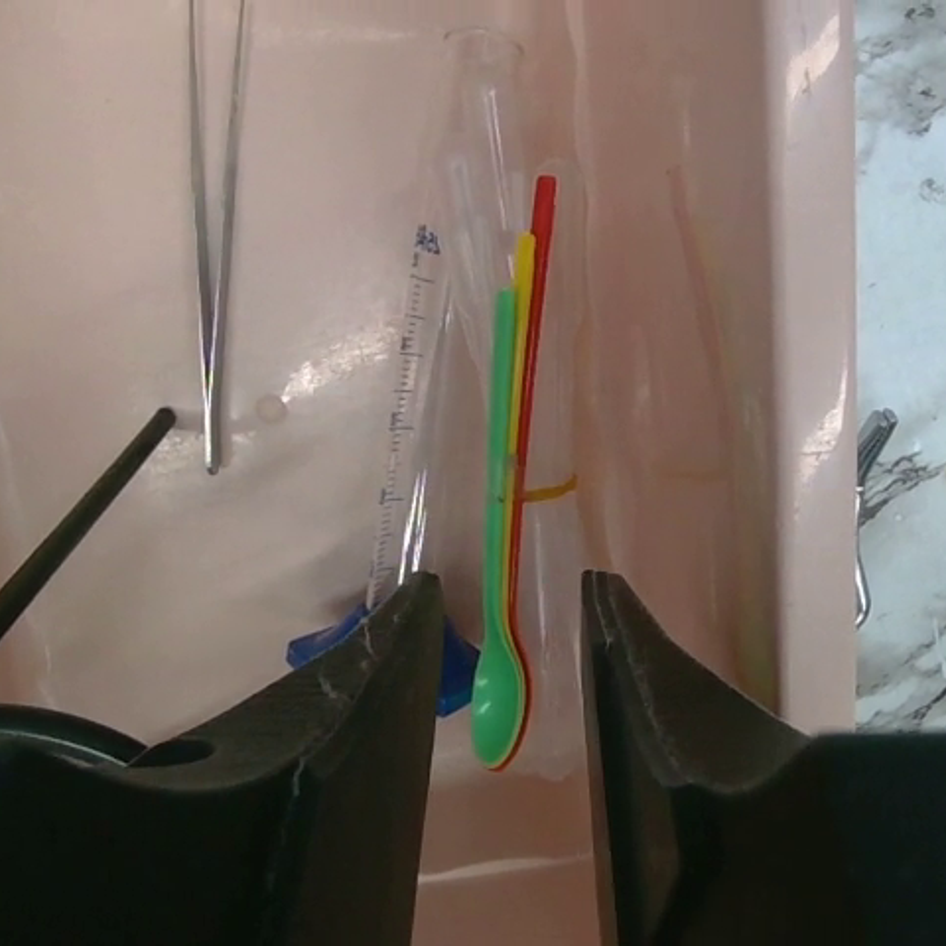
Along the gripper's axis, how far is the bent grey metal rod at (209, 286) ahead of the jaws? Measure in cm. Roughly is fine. That'd be 11 cm.
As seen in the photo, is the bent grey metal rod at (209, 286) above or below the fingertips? In the photo, the bent grey metal rod at (209, 286) is above the fingertips.
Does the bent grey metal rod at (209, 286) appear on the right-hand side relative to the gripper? no
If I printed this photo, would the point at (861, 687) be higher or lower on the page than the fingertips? The point at (861, 687) is lower in the photo.
